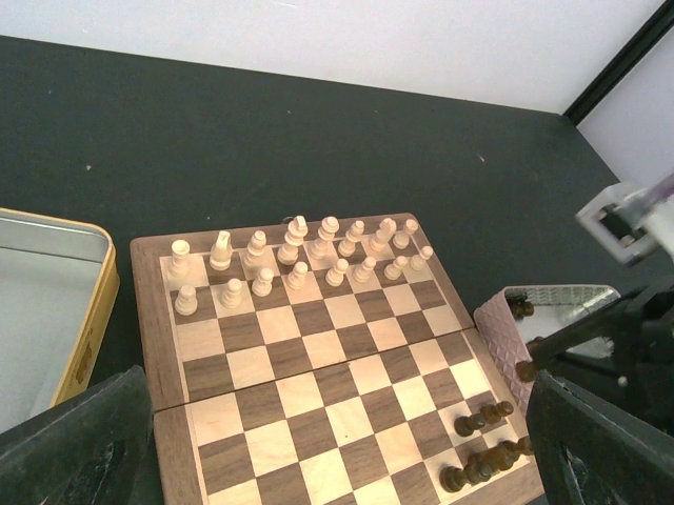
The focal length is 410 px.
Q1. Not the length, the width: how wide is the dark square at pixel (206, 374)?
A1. 3.0cm

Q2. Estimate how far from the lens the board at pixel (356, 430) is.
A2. 30.5cm

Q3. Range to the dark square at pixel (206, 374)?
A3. 29.3cm

